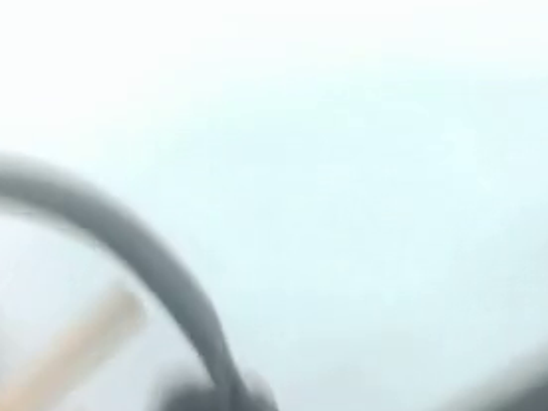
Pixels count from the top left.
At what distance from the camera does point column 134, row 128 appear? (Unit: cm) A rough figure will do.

Looks like 40 centimeters.

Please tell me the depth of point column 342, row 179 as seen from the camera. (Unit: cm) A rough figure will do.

Roughly 41 centimeters from the viewpoint.

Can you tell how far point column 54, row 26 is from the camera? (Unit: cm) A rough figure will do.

It's 39 centimeters away.

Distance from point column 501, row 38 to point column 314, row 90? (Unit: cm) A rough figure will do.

Close to 6 centimeters.

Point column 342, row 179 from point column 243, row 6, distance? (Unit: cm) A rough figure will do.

approx 7 centimeters

